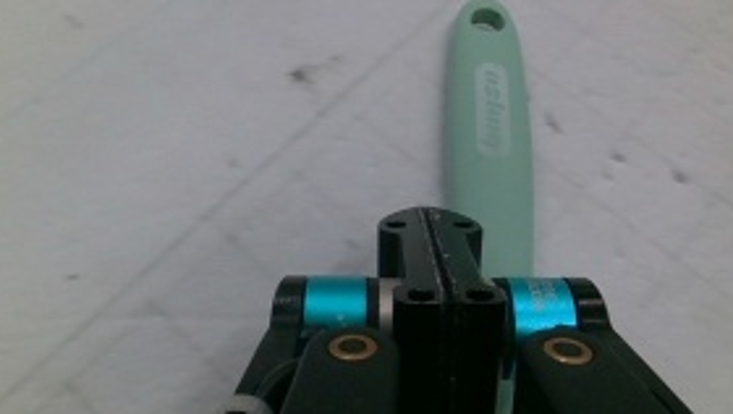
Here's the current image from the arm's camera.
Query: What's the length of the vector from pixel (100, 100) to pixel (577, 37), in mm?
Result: 116 millimeters
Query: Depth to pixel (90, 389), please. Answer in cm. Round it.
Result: 10 centimeters
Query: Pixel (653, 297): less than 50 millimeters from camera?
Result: no
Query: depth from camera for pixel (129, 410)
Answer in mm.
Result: 100 millimeters
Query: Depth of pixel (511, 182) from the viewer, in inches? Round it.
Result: 4 inches
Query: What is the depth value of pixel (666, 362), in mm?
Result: 108 millimeters
